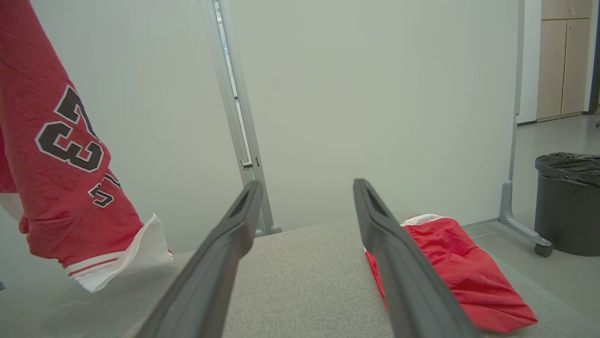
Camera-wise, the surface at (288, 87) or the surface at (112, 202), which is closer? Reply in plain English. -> Pretty sure it's the surface at (112, 202).
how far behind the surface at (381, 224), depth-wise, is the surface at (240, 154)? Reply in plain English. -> The gap is 68.9 centimetres.
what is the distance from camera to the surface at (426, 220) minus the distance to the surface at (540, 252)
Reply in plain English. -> Estimated -45.1 centimetres.
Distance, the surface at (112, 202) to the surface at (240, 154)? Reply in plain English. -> Looks like 44.2 centimetres.
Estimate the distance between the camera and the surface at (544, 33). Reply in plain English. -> The camera is 233.5 centimetres from the surface at (544, 33).
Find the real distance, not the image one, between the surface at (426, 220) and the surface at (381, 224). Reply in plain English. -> It's about 34.8 centimetres.
